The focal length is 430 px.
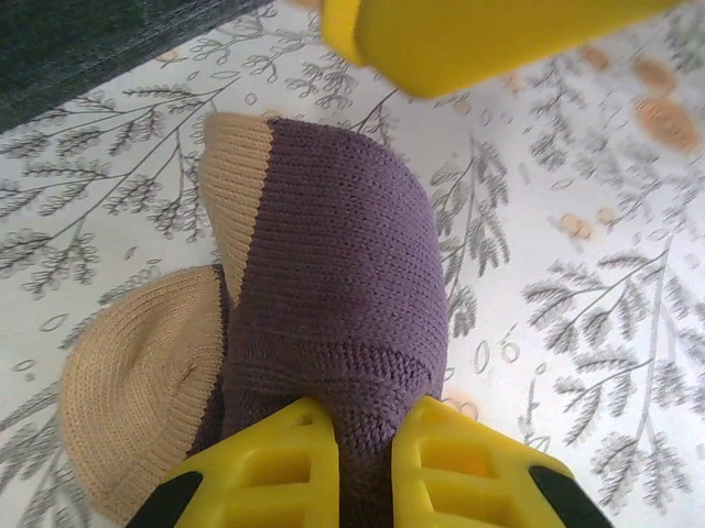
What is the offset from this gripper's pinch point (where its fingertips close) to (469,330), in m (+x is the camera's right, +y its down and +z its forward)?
(0.038, -0.011, 0.055)

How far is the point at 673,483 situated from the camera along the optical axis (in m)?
0.138

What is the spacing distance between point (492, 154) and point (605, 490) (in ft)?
0.442

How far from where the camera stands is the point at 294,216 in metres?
0.091

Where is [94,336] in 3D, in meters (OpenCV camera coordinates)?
(-0.071, 0.019, 0.115)

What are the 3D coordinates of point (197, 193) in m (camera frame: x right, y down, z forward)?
(-0.057, -0.026, 0.153)

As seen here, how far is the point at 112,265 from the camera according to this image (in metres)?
0.135

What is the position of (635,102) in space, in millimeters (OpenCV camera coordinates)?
(152, -89, 232)

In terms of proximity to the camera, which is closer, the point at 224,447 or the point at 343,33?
the point at 224,447

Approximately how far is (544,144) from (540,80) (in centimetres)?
4.7

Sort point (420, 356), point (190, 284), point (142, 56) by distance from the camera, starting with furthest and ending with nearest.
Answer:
1. point (142, 56)
2. point (190, 284)
3. point (420, 356)

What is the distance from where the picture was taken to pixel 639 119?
0.740 feet

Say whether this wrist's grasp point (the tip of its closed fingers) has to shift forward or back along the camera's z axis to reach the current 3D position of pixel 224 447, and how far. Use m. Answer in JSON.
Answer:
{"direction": "back", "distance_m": 0.022}

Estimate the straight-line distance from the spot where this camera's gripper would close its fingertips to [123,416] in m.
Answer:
0.063

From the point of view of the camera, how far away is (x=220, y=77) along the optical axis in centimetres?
18.1

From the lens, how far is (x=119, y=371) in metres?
0.113

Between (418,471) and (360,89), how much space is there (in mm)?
171

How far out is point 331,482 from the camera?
0.063m

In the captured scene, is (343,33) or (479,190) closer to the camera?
(343,33)

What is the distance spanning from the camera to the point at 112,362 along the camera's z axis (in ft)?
0.369

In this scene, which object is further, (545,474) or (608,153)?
(608,153)

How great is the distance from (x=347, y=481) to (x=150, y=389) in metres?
0.065

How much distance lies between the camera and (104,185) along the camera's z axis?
14.7cm

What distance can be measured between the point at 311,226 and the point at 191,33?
150 mm

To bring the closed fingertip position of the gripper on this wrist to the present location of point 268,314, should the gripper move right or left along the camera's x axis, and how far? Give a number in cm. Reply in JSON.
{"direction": "left", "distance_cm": 2.0}

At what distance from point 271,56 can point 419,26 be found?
0.522ft

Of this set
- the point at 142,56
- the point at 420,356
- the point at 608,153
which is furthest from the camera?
the point at 608,153
